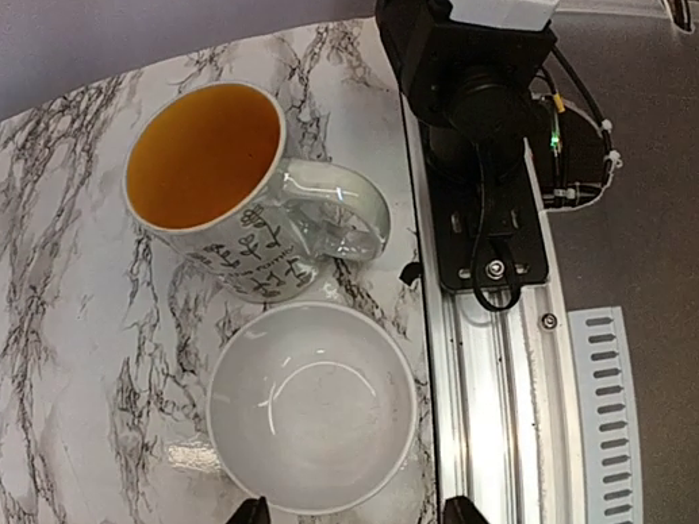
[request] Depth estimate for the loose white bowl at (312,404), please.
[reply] 26.8 cm
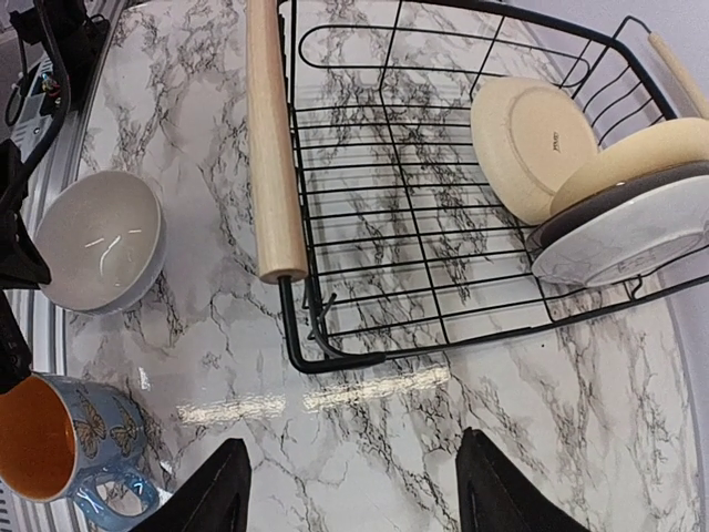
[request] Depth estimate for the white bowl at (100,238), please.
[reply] 28.7 cm
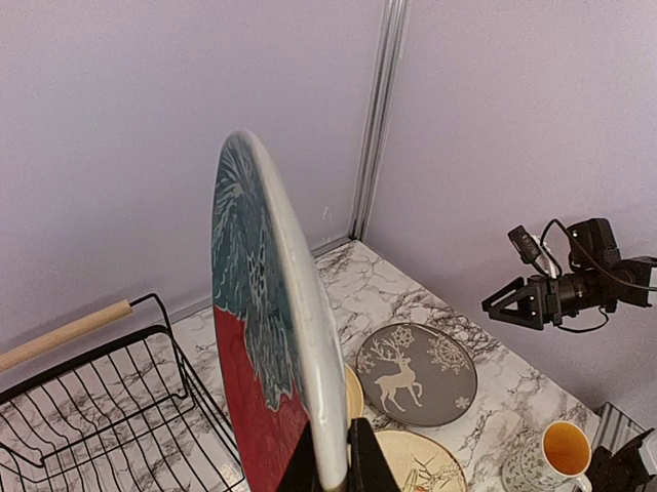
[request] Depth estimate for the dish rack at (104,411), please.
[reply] 42.2 cm
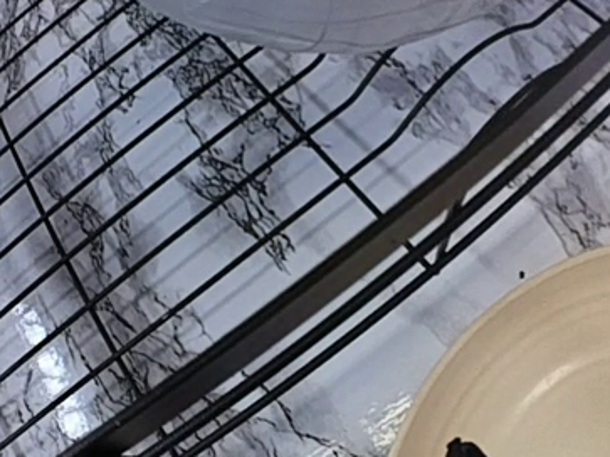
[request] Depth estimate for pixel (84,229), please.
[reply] 27.1 cm
